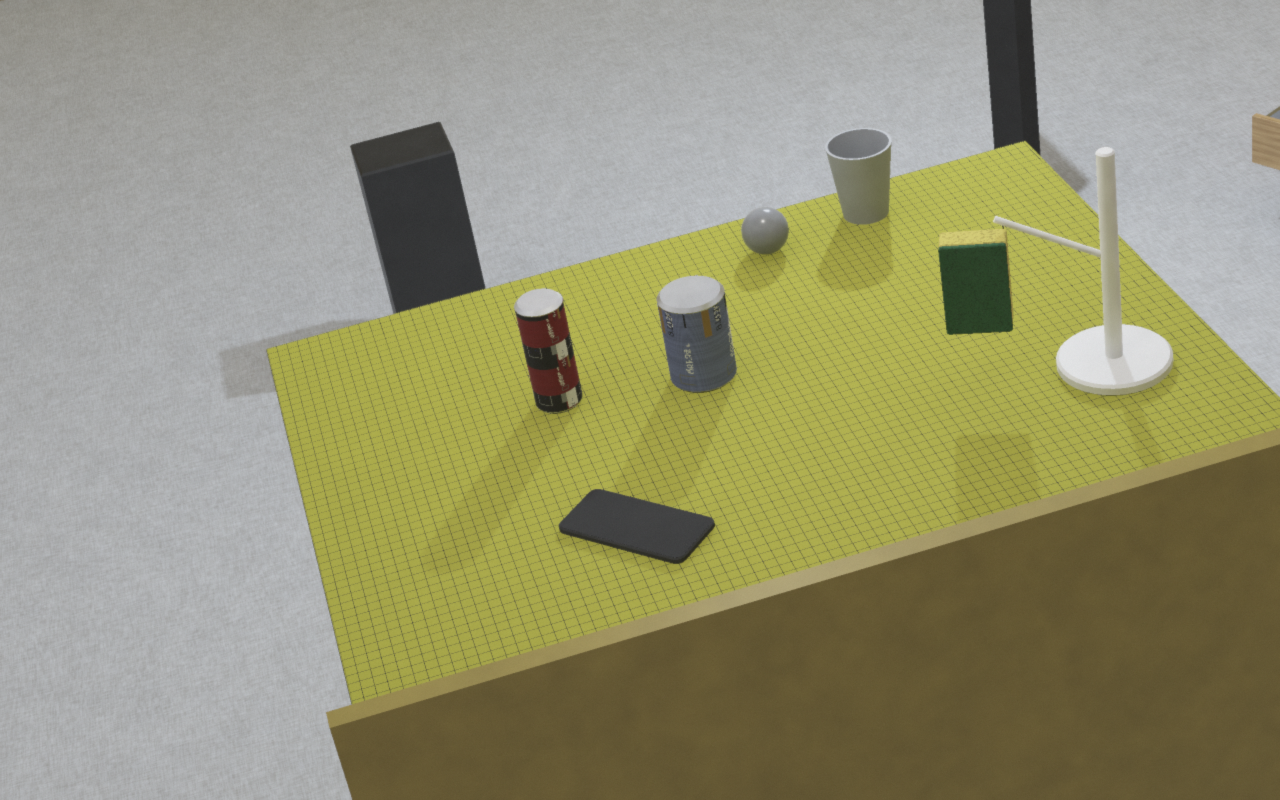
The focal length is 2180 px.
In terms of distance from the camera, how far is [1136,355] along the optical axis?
7.519ft

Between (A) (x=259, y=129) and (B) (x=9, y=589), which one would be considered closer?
(B) (x=9, y=589)

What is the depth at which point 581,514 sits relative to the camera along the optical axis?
2.224 meters

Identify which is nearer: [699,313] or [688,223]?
[699,313]

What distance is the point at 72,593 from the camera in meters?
3.560

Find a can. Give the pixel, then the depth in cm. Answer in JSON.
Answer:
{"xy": [697, 334], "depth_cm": 234.1}

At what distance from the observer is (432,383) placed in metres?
2.492

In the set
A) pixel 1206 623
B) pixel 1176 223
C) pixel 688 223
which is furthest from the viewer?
pixel 688 223

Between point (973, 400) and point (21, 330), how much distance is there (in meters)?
2.570

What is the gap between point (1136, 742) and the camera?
6.346ft

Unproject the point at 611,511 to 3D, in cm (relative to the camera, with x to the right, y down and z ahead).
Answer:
(-2.9, 11.3, 222.0)

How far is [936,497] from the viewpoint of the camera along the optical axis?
7.112 feet

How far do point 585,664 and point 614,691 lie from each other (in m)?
0.040

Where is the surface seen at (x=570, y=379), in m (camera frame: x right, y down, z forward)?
(-0.076, -0.022, 2.379)

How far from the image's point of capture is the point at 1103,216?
7.219 feet

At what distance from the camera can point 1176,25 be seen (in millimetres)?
4630

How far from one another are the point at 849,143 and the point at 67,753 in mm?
1499

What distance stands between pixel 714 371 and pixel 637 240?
188.2cm

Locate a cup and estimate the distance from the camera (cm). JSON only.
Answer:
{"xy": [861, 173], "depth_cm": 258.6}
